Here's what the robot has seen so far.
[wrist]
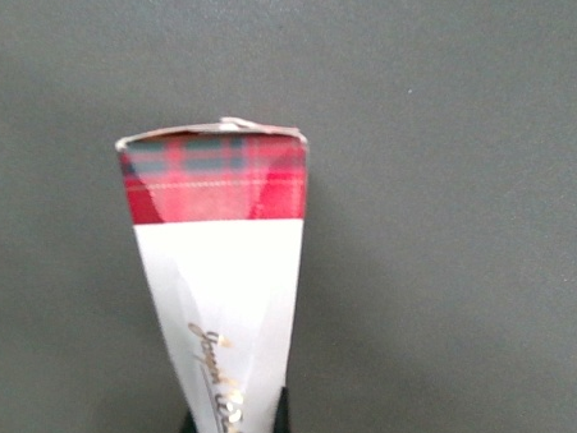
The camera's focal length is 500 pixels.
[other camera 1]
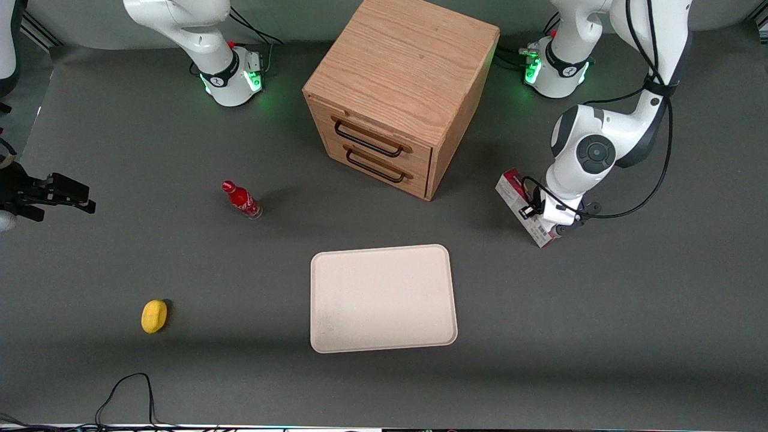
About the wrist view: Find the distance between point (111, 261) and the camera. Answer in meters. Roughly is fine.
That's 0.21 m.
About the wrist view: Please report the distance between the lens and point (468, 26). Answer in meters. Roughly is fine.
I'd say 0.20 m.
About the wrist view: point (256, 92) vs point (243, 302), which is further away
Point (256, 92) is further away.
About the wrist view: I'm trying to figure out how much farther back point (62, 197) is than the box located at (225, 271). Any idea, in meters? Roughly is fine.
It's 0.10 m deeper.
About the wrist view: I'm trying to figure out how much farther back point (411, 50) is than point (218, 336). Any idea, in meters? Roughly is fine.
Close to 0.10 m.
